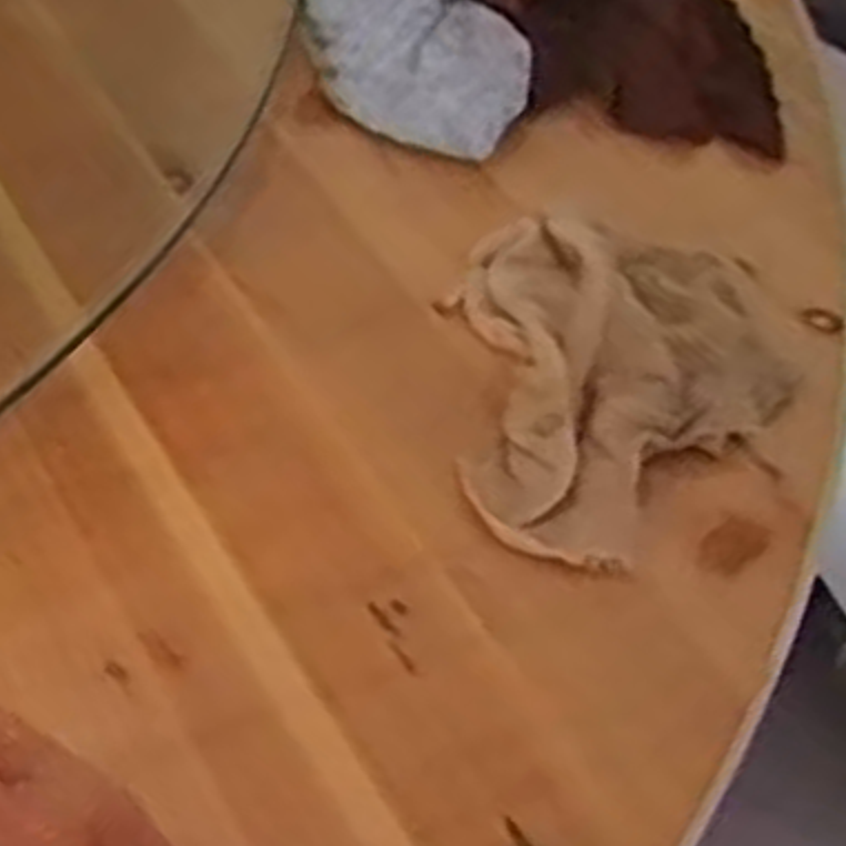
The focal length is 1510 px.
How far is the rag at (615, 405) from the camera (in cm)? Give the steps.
Opposite edges: (438, 308), (762, 308)
Actual size ≈ 11.5 cm
Size in pixels = 762 − 438 = 324 px
Distance from the camera = focal length × actual size / size in pixels = 1510 × 11.5 / 324 = 53.6 cm
